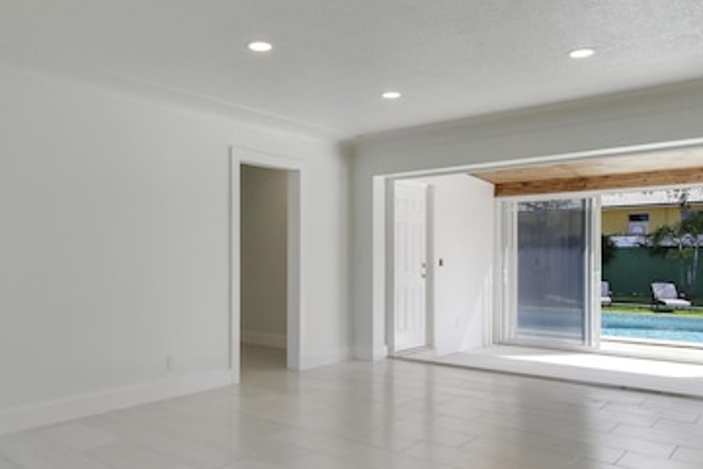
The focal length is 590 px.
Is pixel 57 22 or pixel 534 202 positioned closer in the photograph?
pixel 57 22

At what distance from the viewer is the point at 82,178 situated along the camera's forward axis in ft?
14.4

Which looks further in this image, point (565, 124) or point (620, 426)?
point (565, 124)

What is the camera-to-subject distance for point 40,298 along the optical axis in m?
4.09

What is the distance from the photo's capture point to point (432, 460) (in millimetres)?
3460

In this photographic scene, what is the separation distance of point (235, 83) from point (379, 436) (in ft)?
9.18

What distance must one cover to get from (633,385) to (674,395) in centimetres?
40

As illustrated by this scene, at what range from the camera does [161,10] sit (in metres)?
3.22

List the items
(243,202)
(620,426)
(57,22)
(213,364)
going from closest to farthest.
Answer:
(57,22), (620,426), (213,364), (243,202)

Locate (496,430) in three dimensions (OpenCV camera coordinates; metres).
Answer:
(1.00, 1.37, 4.10)

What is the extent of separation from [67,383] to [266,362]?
9.13ft

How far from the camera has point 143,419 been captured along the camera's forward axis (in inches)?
167

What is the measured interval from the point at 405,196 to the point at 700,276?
1028cm

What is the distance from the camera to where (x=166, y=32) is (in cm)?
351

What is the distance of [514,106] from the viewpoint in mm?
5351

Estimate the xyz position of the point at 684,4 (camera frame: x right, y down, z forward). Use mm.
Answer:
(1738, -1196, 3288)

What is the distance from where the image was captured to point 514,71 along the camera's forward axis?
14.3 feet

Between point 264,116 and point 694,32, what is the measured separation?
11.1 ft

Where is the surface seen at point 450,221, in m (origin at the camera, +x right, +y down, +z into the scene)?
(1.30, -0.15, 8.04)

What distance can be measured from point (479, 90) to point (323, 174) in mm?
2339

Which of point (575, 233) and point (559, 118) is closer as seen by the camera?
point (559, 118)

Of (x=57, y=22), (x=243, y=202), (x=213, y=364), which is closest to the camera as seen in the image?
(x=57, y=22)

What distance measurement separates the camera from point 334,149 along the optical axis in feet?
22.5
